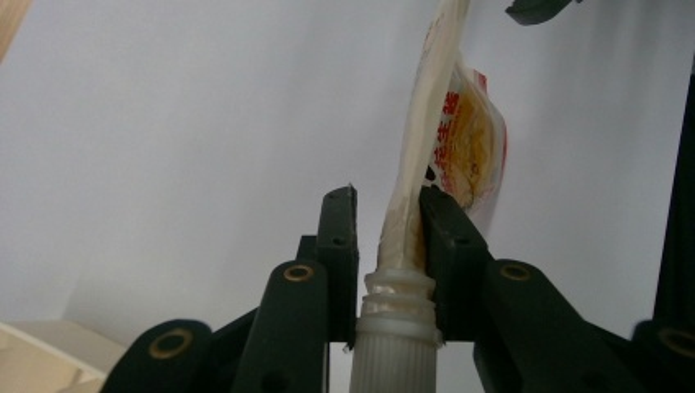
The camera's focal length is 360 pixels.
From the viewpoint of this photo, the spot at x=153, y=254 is 23.7cm away.
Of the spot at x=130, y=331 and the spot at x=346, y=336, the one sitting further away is the spot at x=130, y=331.
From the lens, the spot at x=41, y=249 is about 25.4cm away.
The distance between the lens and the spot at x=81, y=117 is 27.1cm.
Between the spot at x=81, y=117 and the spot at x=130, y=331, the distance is 16.8cm.
